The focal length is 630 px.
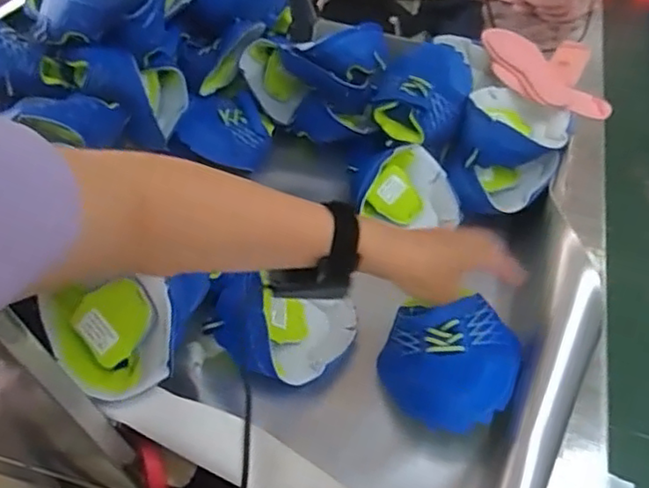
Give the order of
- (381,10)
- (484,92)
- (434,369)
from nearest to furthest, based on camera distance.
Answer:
(434,369)
(484,92)
(381,10)

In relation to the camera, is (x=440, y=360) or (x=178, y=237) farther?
(x=440, y=360)

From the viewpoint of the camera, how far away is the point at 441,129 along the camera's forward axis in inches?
31.95

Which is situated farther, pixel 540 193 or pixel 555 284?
pixel 540 193

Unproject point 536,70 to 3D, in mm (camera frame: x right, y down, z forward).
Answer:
(289, -235, 857)

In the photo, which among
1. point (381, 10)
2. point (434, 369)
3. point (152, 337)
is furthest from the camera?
point (381, 10)

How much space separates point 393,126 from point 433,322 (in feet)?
1.048

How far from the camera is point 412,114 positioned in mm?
806

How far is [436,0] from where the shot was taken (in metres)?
0.999

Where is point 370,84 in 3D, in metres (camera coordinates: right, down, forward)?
(0.061, -0.211, 0.832)

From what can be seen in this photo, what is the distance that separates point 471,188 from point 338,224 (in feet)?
1.133

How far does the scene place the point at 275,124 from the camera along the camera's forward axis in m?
0.894

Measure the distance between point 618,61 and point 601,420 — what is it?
3.145 ft

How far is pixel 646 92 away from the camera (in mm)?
1225

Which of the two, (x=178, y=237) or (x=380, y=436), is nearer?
(x=178, y=237)

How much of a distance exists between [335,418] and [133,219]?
29.5 centimetres

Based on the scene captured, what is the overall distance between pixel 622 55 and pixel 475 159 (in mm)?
749

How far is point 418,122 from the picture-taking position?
0.809 metres

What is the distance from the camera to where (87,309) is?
515mm

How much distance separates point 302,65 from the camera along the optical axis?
840 mm

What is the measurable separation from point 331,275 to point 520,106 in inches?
17.62

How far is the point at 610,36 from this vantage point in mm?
1352

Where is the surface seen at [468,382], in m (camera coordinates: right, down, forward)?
(0.127, 0.122, 0.564)
